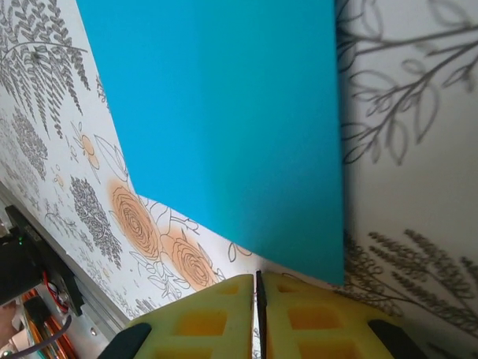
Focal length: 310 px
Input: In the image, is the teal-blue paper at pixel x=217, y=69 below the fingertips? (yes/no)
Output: no
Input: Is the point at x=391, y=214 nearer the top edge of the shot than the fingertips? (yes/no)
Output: yes
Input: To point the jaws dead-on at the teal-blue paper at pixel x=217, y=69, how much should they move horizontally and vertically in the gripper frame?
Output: left 1.0 cm / up 6.3 cm
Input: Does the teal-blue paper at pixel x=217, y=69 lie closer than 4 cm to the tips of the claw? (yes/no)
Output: no
